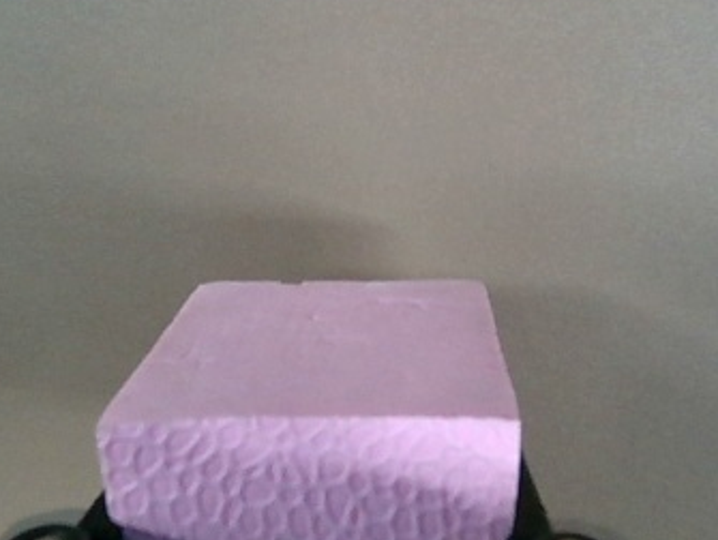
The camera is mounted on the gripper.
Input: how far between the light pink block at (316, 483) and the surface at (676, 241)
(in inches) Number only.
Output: 5.5
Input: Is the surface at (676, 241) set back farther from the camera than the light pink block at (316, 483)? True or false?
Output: true
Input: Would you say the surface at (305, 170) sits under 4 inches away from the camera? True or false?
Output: false
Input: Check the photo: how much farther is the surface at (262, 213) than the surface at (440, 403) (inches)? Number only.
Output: 4.3
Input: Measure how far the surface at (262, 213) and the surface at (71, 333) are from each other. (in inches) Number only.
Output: 2.7
